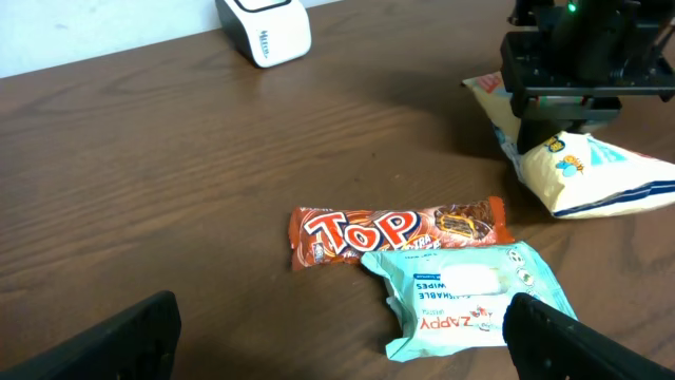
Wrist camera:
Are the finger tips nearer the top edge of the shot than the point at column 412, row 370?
yep
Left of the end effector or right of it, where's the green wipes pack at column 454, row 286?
right
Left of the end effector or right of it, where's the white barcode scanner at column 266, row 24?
left
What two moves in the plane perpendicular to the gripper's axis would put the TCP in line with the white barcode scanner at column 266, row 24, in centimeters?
left: 8.9cm, up: 7.1cm
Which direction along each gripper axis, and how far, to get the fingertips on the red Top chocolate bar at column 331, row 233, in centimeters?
left: 0.5cm, down: 7.0cm, forward: 14.6cm
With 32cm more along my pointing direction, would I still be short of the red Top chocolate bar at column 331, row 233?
nope
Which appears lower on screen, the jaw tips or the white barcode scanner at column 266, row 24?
the jaw tips
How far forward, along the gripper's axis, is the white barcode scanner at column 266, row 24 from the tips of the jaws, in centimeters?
38.8cm
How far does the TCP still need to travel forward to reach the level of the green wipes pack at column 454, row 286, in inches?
3.6in
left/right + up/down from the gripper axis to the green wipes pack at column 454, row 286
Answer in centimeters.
right: 7.1cm, down: 7.3cm
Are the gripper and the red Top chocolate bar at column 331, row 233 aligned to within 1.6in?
nope
